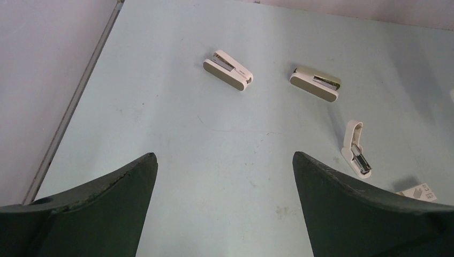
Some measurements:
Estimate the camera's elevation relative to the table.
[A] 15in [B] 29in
[A] 15in

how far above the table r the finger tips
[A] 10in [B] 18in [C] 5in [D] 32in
[A] 10in

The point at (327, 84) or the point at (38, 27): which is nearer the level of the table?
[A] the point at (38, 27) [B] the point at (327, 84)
[B] the point at (327, 84)

